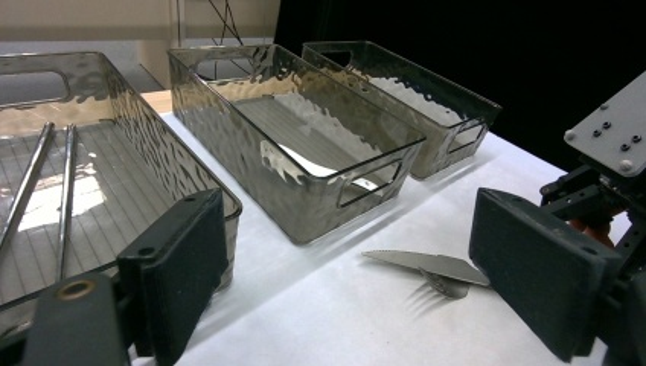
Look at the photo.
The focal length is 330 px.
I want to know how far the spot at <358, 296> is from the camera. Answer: 10.2 in
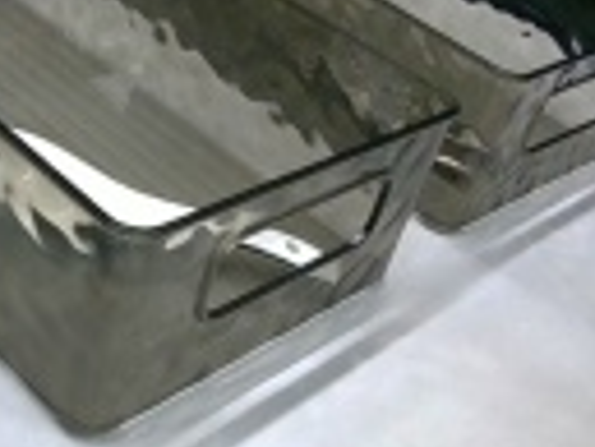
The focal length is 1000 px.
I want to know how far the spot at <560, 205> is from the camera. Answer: 18.3 in
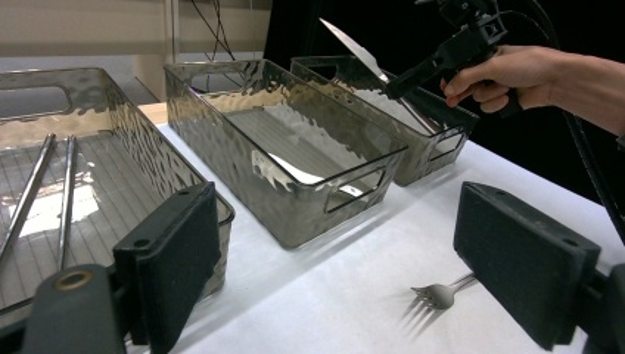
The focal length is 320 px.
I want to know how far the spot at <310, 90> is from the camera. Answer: 16.5 in
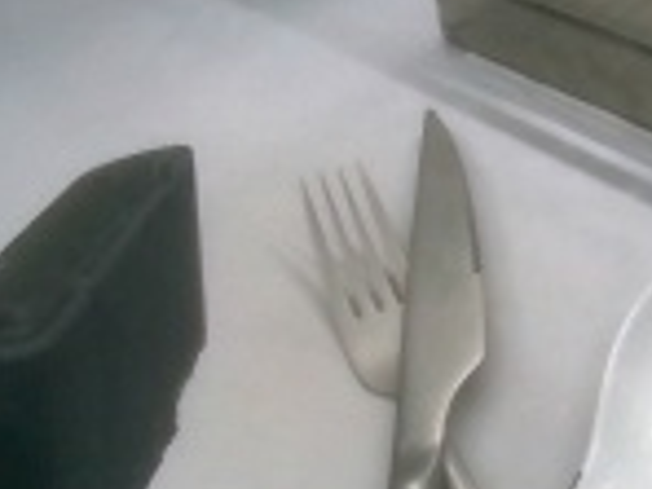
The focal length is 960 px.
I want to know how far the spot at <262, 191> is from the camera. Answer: 11.6 in
